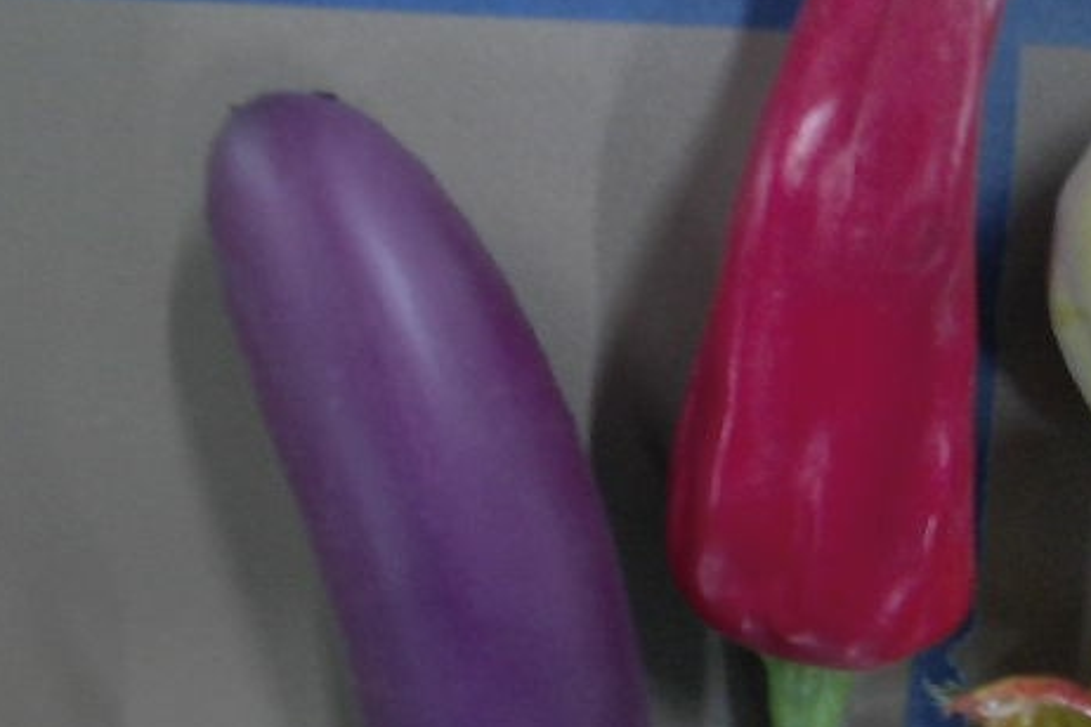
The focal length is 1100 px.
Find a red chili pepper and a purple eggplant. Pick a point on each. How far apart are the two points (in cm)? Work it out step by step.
Red chili pepper: at (825, 442), depth ≈ 14.4 cm
Purple eggplant: at (421, 426), depth ≈ 14.3 cm
Gap in the image plane ≈ 5.3 cm
Depth gap = 14.4 − 14.3 = 0.1 cm
Distance = √(gap in the image plane² + depth gap²) = √(5.3² + 0.1²) = 5.3 cm
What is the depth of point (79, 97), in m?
0.174
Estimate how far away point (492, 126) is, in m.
0.175
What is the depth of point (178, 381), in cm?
17.7
